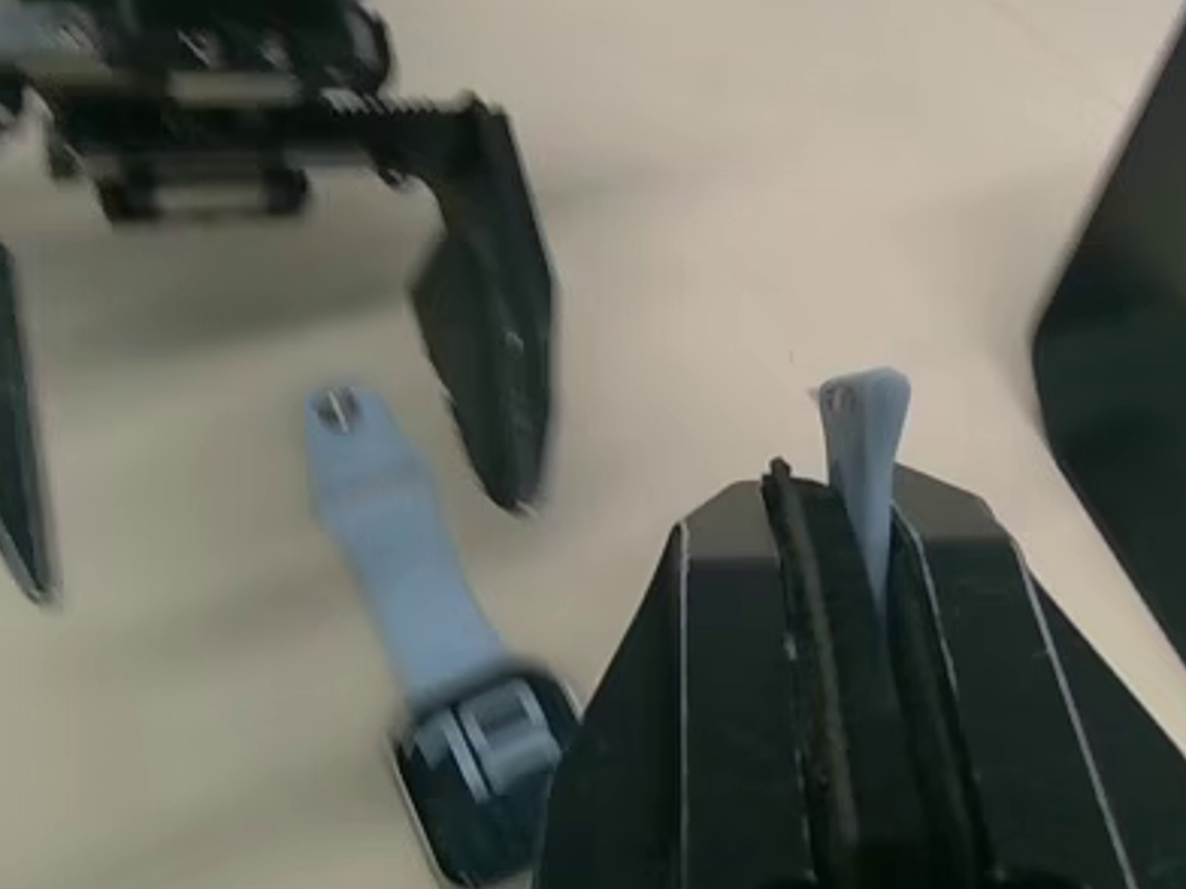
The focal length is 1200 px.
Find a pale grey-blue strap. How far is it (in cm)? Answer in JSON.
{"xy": [373, 491], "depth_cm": 26.3}
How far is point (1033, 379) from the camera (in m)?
0.30
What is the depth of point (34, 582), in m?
0.16
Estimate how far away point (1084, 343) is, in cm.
28.0
